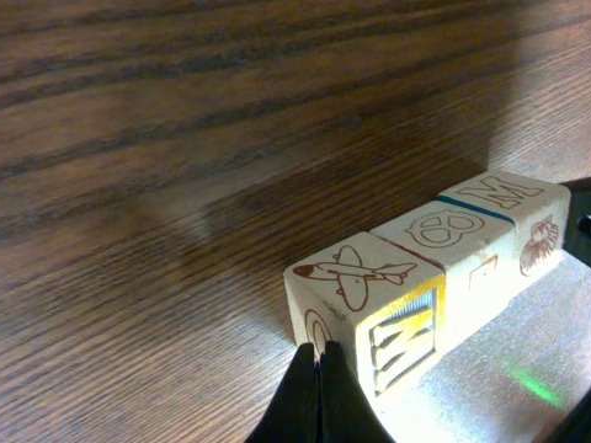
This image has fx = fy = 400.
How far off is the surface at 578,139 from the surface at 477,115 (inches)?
3.3

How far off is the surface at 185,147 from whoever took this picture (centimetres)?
8.8

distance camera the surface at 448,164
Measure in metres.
0.135

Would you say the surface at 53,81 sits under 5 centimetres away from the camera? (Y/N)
N

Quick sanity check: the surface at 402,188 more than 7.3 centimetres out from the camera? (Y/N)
Y

